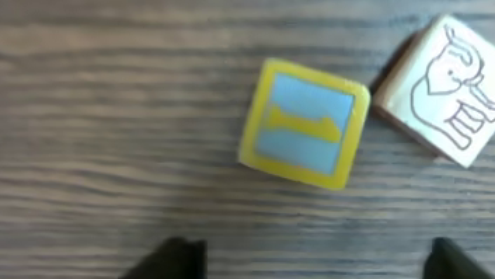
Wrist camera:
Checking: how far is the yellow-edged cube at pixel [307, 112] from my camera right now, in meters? 0.123 m from the camera.
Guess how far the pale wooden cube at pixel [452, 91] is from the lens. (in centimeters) About 11.9 cm.
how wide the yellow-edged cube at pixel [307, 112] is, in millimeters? About 30 mm, judging by the image.
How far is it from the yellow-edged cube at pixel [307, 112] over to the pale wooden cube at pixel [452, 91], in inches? Roughly 1.5 in.
